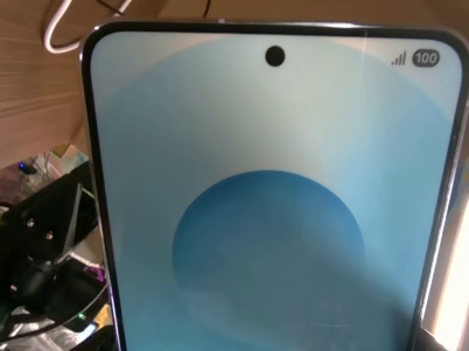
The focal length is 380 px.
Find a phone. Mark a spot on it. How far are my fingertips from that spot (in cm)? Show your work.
Where the fingertips would meet: at (260, 344), depth ≈ 9.5 cm
Phone: at (275, 128), depth ≈ 7.2 cm
Forward = object depth - fingertip depth = 7.2 - 9.5 = -2.3 cm
Right of the fingertips ≈ 0.3 cm
Down from the fingertips ≈ -4.9 cm
Total distance = sqrt(forward^2 + right^2 + down^2) = sqrt((-2.3)^2 + 0.3^2 + (-4.9)^2) = 5.4 cm
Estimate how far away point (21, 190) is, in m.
2.217
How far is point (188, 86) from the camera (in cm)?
7.0
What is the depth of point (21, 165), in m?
2.210
